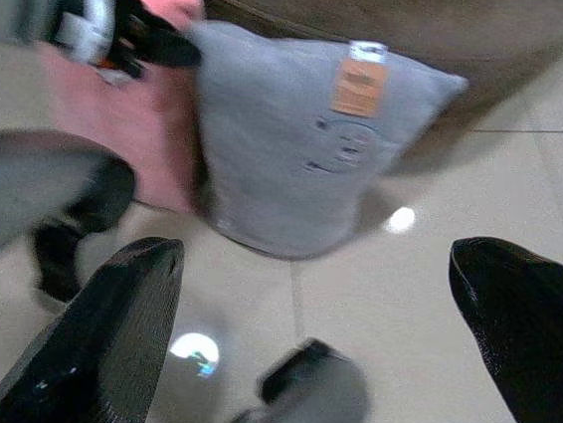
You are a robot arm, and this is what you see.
Query: Please tell me the depth of the spot at pixel (213, 417) as seen from the camera.
A) 101.8 cm B) 60.4 cm
Result: B)
Query: The spot at pixel (106, 118) is how far from the camera?
A) 31.8 cm B) 54.7 cm C) 161.9 cm D) 94.1 cm
Result: B)
Query: Straight-line distance, the spot at pixel (213, 417) to the spot at pixel (292, 216)?
A) 16.4 cm B) 32.7 cm C) 4.1 cm D) 8.2 cm
Result: B)
Query: If I'm looking through this camera, how far away is the spot at pixel (511, 274)?
A) 15.3 cm B) 7.6 cm
Result: B)
Query: What's the depth of the spot at pixel (267, 148) in this frame?
A) 45.4 cm B) 96.3 cm C) 204.1 cm
Result: A)
Query: From this vantage point, how far off is the spot at pixel (246, 181)?
A) 51.6 cm B) 29.7 cm
Result: A)
Query: How far away from the viewer does the spot at pixel (292, 216) sit?
A) 56.5 cm B) 35.5 cm
Result: A)
Query: how far away is the spot at pixel (172, 155) from the camera in this shot
A) 59.9 cm B) 130.2 cm
Result: A)
